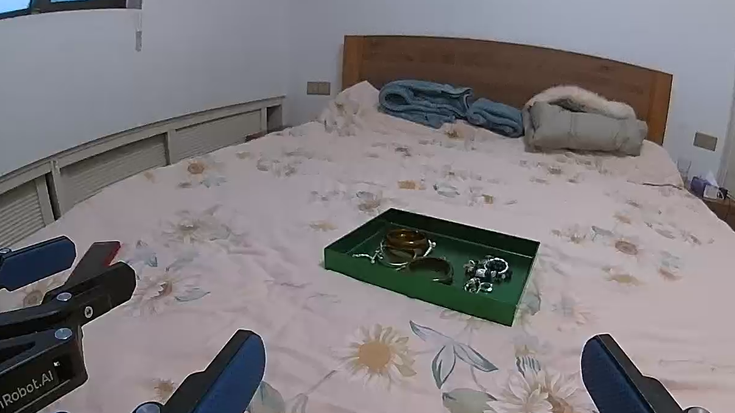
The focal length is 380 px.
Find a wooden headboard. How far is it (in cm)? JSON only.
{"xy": [511, 74], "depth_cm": 184.0}
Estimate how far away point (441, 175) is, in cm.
109.0
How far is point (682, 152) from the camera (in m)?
1.785
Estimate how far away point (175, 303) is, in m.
0.442
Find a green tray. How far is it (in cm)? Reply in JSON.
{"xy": [457, 241], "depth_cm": 69.9}
